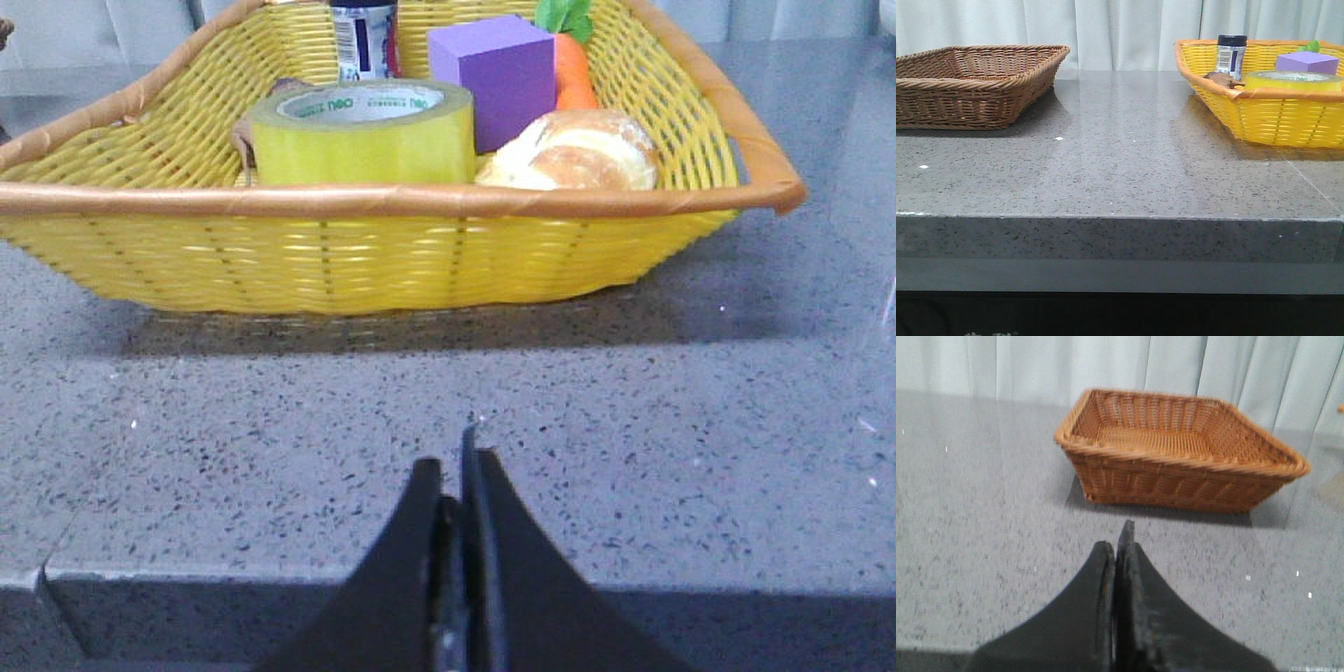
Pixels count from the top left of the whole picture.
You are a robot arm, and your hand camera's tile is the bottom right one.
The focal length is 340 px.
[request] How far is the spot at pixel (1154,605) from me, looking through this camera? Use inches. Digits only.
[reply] 2.8
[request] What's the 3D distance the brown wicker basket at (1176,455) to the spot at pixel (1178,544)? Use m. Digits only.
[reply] 0.076
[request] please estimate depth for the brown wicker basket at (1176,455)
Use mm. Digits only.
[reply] 297
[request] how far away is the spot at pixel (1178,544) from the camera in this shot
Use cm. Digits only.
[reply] 29.3
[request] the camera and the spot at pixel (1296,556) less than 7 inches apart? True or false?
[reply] false
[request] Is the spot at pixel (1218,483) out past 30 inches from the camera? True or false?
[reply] false
